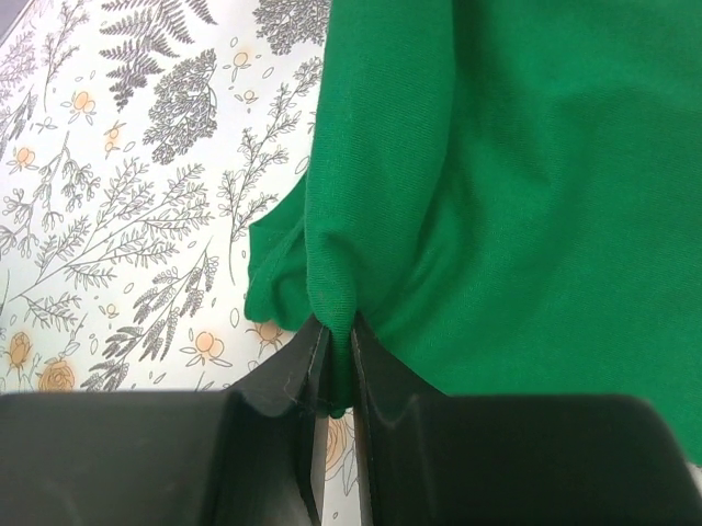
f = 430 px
Question: So how far is the surface at [675, 355] from the surface at [593, 347]?
A: 215 mm B: 104 mm C: 24 mm D: 50 mm
Answer: C: 24 mm

Question: How far away does the surface at [675, 355] sit from the point where this was shot?
A: 79 mm B: 261 mm C: 474 mm D: 144 mm
Answer: D: 144 mm

Question: What is the depth value of the surface at [253, 213]?
A: 116 mm B: 229 mm C: 450 mm D: 59 mm
Answer: B: 229 mm

Question: Pick the farther one: the surface at [371, 382] or the surface at [156, 447].
A: the surface at [371, 382] B: the surface at [156, 447]
Answer: A: the surface at [371, 382]

Question: camera to the surface at [550, 233] distance pls
A: 71 mm B: 154 mm C: 15 mm D: 33 mm
Answer: B: 154 mm

Question: How far back from the lens is the surface at [593, 347]?
A: 75 mm B: 37 mm C: 152 mm
Answer: C: 152 mm

